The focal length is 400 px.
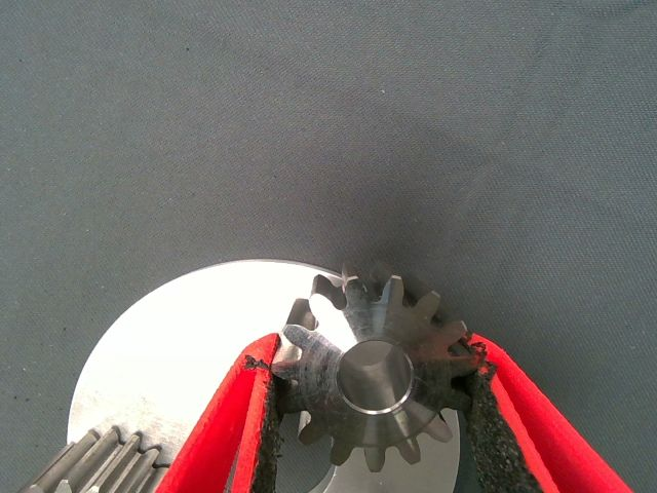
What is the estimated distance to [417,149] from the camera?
136 mm

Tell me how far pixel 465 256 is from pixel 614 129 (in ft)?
0.221

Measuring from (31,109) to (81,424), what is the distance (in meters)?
0.105

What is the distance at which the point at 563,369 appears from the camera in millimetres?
147

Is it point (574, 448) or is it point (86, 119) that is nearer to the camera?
point (574, 448)

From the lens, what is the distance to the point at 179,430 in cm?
13.3

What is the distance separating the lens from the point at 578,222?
0.140m

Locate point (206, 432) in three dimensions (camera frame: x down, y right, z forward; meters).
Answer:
(0.032, -0.021, 0.066)

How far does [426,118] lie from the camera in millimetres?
135

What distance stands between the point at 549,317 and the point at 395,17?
119mm

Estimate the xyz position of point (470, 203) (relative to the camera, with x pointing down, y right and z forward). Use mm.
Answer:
(-13, 48, 139)

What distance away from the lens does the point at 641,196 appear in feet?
0.453

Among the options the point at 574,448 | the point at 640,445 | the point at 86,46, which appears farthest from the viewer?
the point at 640,445

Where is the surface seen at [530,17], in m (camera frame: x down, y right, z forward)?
(-0.075, 0.066, 0.132)

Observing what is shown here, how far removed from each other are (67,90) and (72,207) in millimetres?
37

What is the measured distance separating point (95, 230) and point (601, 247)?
176 millimetres

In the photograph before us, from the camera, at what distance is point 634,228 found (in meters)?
0.140

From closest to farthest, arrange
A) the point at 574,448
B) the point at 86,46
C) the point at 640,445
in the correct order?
the point at 574,448 → the point at 86,46 → the point at 640,445

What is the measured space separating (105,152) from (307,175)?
6.6cm

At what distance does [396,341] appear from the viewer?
7.5cm

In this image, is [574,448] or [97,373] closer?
[574,448]

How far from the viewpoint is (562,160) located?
13.7 cm

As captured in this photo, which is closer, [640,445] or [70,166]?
[70,166]
